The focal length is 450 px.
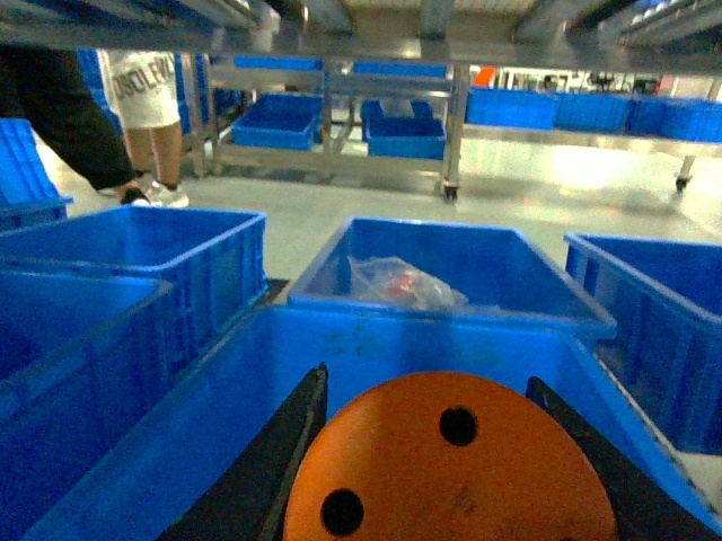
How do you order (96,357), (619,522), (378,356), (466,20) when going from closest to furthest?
(619,522) < (96,357) < (378,356) < (466,20)

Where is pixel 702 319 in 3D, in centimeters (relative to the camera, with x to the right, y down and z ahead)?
(35.7, 4.1, 47.9)

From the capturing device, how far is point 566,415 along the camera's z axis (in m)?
0.080

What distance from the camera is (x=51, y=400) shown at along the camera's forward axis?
0.344 m

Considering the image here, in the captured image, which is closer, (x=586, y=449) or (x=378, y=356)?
(x=586, y=449)

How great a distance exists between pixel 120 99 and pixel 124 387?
1600mm

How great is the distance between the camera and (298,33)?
2.413 ft

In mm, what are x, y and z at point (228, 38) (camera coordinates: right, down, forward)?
(-227, -400, 744)

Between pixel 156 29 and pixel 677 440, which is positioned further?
pixel 156 29

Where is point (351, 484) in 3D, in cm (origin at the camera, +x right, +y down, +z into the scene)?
(-0.2, 2.8, 6.3)

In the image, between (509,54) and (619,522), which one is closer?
(619,522)

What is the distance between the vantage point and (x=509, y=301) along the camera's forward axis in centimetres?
84.3

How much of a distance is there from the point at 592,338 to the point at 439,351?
16.1cm

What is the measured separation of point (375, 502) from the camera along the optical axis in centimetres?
6.1

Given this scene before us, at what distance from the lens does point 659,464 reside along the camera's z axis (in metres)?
0.268

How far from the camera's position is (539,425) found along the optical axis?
6.7cm

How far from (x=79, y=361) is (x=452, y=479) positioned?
0.397 m

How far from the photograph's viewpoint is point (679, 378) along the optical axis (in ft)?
1.700

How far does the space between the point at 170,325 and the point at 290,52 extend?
1.591 feet

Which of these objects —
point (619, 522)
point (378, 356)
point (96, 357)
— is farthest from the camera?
point (378, 356)

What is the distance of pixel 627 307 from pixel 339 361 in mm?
445

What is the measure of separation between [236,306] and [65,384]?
0.456 m

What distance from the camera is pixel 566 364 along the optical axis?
1.376 ft
